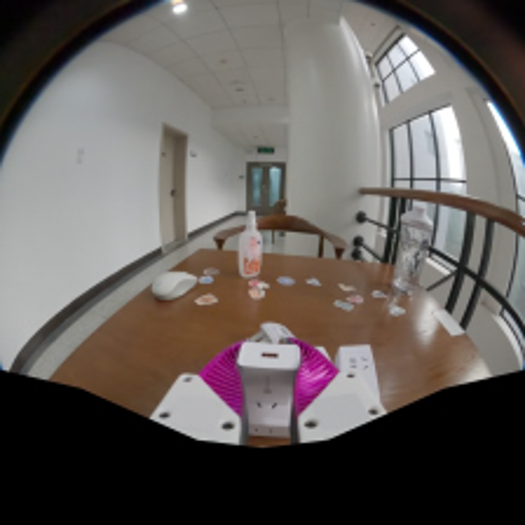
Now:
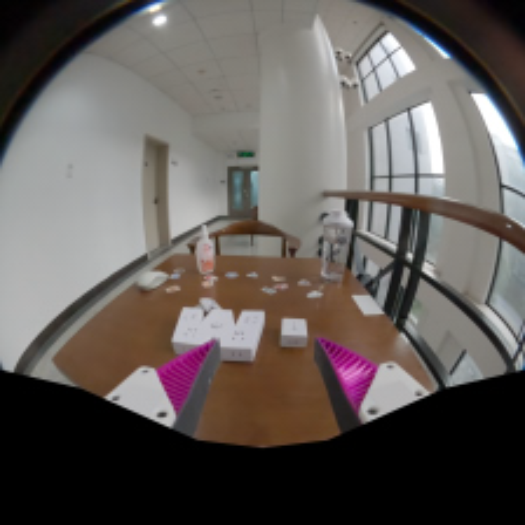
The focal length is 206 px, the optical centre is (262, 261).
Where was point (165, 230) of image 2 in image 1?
[181, 224]
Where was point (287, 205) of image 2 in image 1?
[320, 200]
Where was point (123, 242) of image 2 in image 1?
[136, 234]
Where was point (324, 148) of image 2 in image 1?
[360, 143]
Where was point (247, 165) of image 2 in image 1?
[266, 161]
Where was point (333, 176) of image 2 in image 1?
[369, 174]
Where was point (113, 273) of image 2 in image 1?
[125, 266]
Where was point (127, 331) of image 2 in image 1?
[139, 376]
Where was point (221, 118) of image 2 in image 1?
[242, 111]
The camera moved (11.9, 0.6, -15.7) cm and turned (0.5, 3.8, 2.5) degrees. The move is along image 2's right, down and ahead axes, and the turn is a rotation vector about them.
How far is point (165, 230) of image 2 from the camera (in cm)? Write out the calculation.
Match in image 1: (181, 224)
Lens distortion: too large to triangulate
Depth by eye ≈ 369.9 cm
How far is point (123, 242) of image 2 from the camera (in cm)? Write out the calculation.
Match in image 1: (136, 234)
Lens distortion: too large to triangulate
Depth by eye ≈ 233.8 cm
